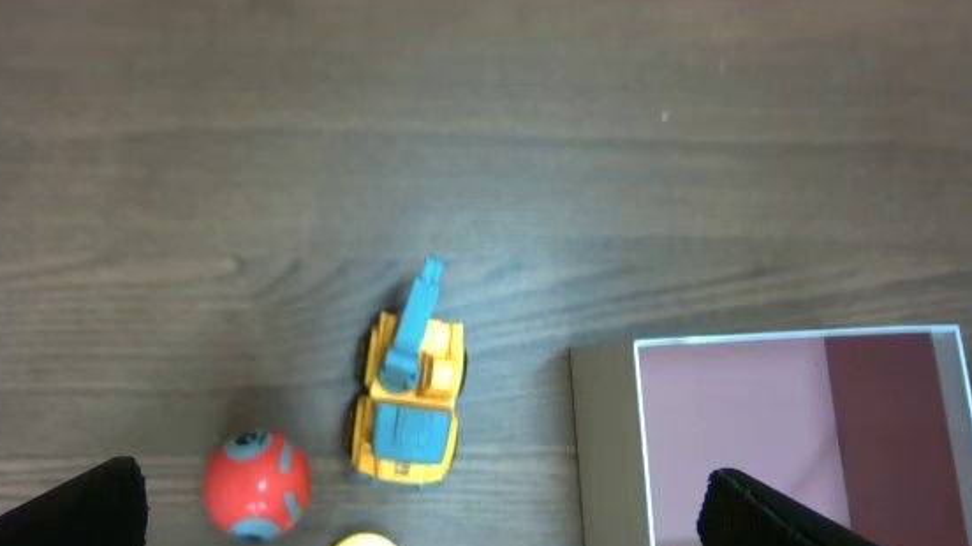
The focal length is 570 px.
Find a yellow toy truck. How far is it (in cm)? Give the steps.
Location: (402, 423)
Opposite edges: (395, 483), (422, 268)
Size in pixels = √((422 − 395)² + (483 − 268)²) = 217 px
Actual size ≈ 12.0 cm
Distance = focal length × actual size ÷ size in pixels = 570 × 12.0 ÷ 217 = 31.5 cm
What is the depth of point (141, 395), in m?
0.347
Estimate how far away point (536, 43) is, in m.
0.412
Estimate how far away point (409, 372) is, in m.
0.286
